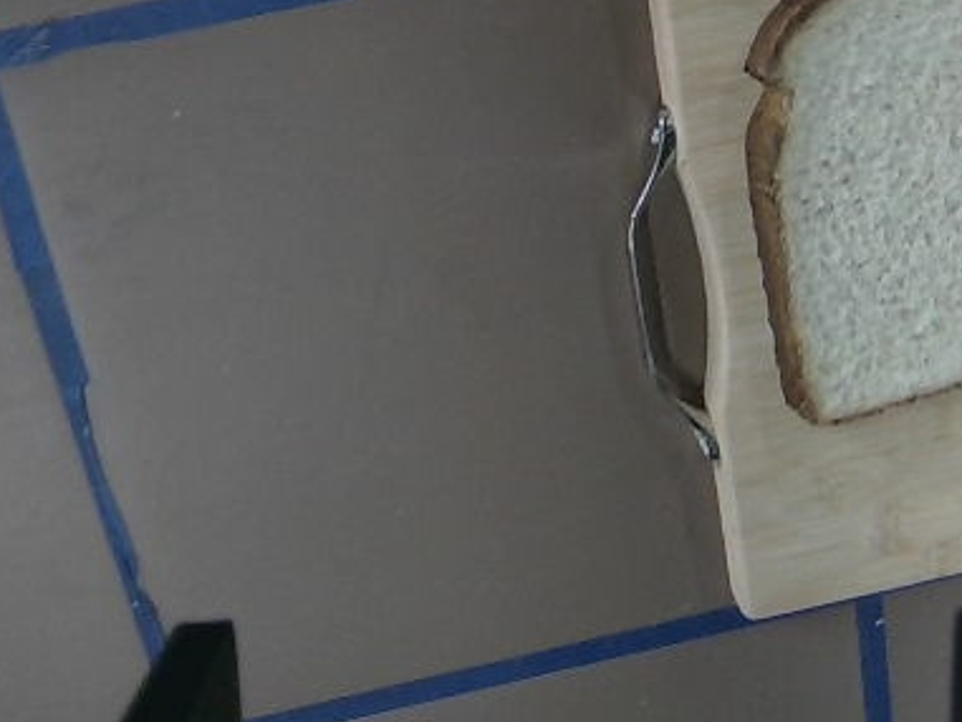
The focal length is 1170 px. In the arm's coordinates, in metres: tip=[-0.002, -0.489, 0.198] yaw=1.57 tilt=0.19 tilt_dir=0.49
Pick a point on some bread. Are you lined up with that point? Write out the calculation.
Bread: pixel (935, 127)
Spot straight below the gripper: (480, 240)
Gap right in the image ≈ 0.128 m
Gap up in the image ≈ 0.036 m
Image right, in the arm's axes = (cos(yaw), sin(yaw)) = (cos(1.57), sin(1.57)) = (0.001, 1.000)
Image up, in the arm's axes = (-sin(yaw), cos(yaw)) = (-1.000, 0.001)
Move = gap right · image right + gap up · image up = 0.128 · (0.001, 1.000) + 0.036 · (-1.000, 0.001) = (-0.036, 0.128) m
New position = tip + move = (-0.002, -0.489) + (-0.036, 0.128) = (-0.038, -0.361) m
Length of the move = √((-0.036)² + 0.128²) = 0.133 m
Lined up (within 0.02 m)? 0.133 ≥ 0.02, so no
